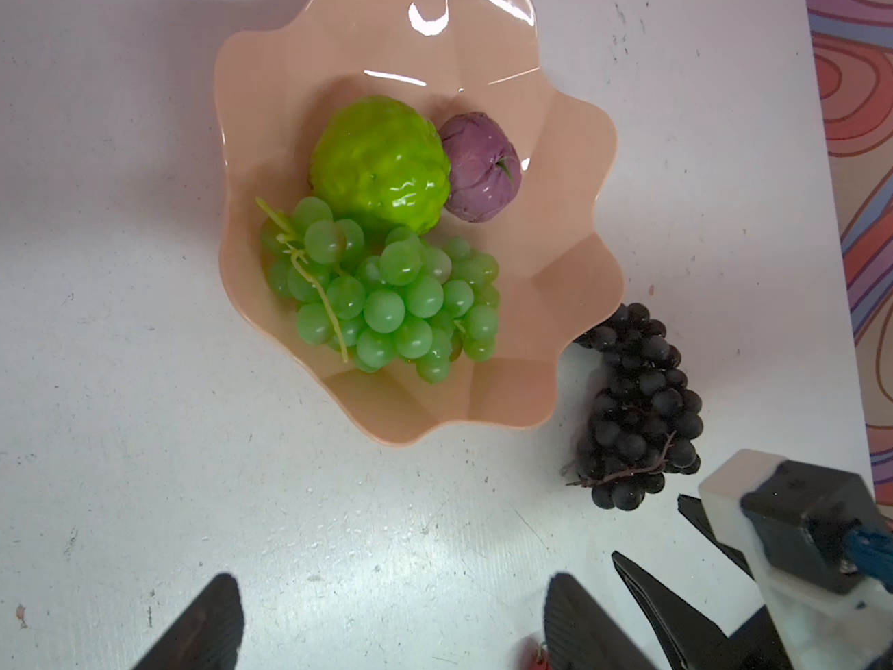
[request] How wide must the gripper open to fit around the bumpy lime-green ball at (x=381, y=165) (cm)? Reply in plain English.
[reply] From the image, the width of the bumpy lime-green ball at (x=381, y=165) is estimated at 6.9cm.
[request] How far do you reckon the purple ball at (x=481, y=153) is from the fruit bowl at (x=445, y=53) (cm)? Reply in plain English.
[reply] In the real scene, the purple ball at (x=481, y=153) and the fruit bowl at (x=445, y=53) are separated by 7.2cm, point to point.
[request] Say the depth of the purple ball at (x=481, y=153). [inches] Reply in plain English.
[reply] The purple ball at (x=481, y=153) appears at a camera distance of 10.3in.
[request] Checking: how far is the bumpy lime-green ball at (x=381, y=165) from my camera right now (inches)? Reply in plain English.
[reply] Relative to the camera, the bumpy lime-green ball at (x=381, y=165) sits at a depth of 8.7in.
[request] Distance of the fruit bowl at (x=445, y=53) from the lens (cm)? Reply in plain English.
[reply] The distance between the lens and the fruit bowl at (x=445, y=53) is 28.3cm.
